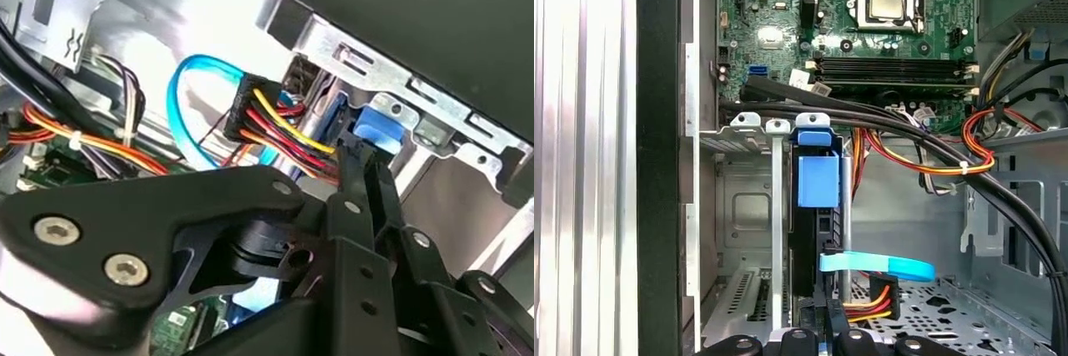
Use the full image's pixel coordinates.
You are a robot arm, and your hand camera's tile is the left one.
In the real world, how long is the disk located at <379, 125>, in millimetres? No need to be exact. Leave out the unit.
17
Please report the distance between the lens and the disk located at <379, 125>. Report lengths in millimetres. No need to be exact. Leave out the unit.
156
